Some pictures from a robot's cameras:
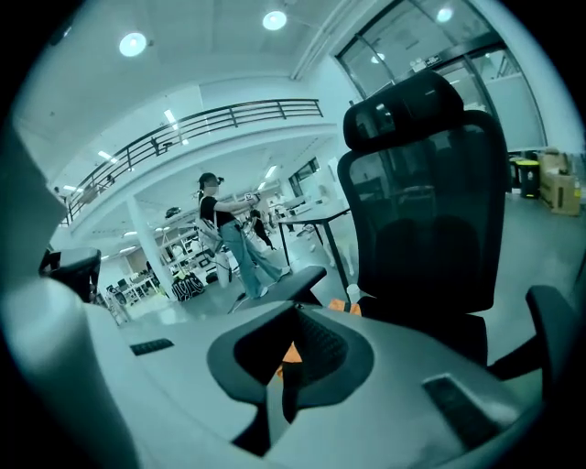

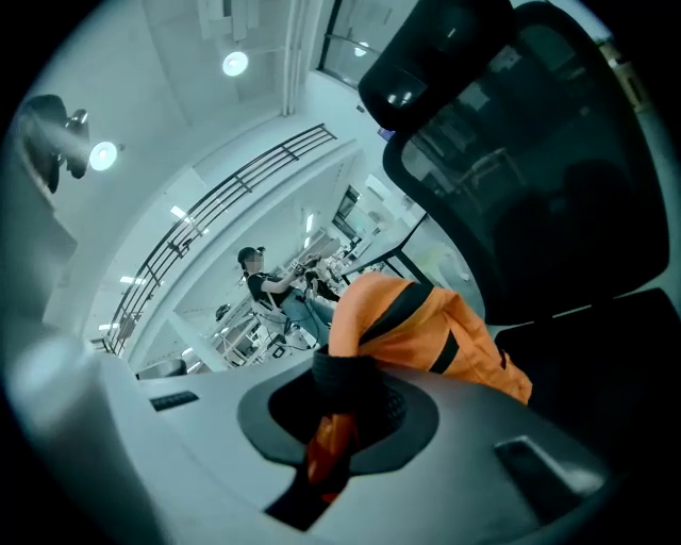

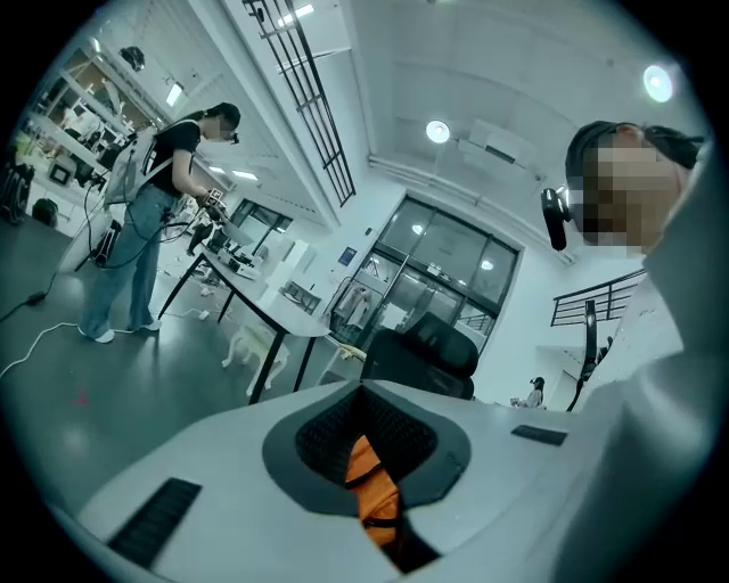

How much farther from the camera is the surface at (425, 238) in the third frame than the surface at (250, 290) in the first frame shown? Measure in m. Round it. 2.3 m.
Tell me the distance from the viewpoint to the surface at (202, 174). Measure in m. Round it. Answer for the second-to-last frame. About 2.4 m.
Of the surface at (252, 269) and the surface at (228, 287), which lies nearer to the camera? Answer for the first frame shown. The surface at (252, 269).
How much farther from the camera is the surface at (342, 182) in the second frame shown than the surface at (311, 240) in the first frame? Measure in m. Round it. 1.7 m.
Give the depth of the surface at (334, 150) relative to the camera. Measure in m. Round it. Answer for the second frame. About 2.8 m.
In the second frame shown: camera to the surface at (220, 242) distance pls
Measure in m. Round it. About 2.1 m.
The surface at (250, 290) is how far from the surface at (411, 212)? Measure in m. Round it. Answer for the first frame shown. About 1.5 m.
